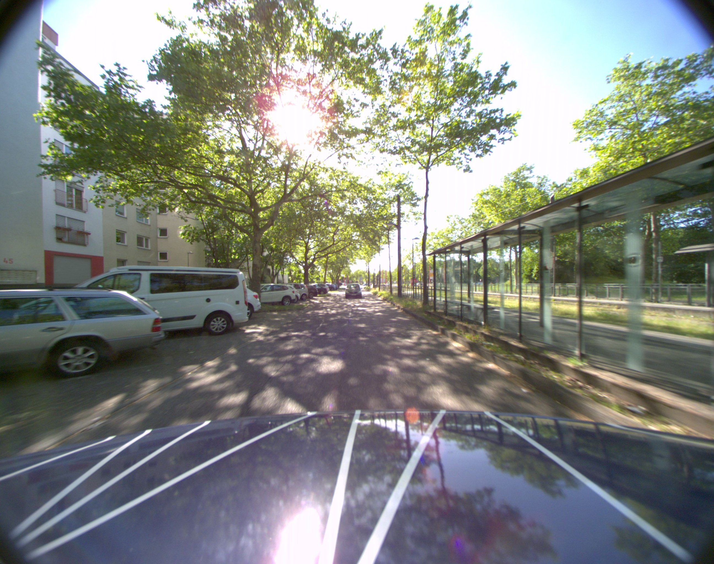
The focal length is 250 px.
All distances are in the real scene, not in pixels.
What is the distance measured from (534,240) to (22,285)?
880 inches

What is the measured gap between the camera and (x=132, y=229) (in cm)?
2539

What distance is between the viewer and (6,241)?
1221 cm

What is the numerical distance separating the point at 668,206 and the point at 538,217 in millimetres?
1595

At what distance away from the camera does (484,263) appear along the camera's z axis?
6.16m

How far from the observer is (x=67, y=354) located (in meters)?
4.11

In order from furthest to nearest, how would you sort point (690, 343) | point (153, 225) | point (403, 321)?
point (153, 225)
point (403, 321)
point (690, 343)

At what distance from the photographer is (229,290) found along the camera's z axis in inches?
305

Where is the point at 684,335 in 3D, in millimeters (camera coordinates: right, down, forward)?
(8979, 1383, 6909)

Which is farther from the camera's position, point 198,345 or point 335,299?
point 335,299

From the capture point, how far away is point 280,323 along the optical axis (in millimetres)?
10788

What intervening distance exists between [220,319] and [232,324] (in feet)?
2.40

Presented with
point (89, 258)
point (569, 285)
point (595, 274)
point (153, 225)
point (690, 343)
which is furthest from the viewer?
point (595, 274)

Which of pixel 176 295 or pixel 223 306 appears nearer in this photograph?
pixel 176 295

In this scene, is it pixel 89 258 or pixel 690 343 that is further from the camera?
pixel 89 258

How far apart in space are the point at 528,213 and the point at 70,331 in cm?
3028

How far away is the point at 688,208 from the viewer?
11.5 feet

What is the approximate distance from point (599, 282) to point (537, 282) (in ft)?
31.1

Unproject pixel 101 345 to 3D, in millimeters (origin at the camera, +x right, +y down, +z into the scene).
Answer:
(-4492, 1058, 4381)

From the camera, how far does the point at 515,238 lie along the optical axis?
19.6ft

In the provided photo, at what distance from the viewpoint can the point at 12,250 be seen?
1243 centimetres

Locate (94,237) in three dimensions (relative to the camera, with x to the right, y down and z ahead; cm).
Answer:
(-2250, -405, 2138)

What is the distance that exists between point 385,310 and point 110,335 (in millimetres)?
12002
